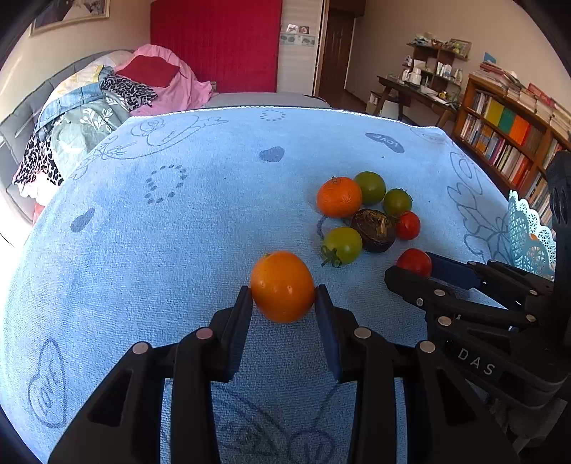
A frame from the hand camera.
For the yellow-green tomato at pixel 342,247, the width is 3.0 cm.
Width-wise, the smooth orange fruit at pixel 282,286 comes in at 3.4 cm.
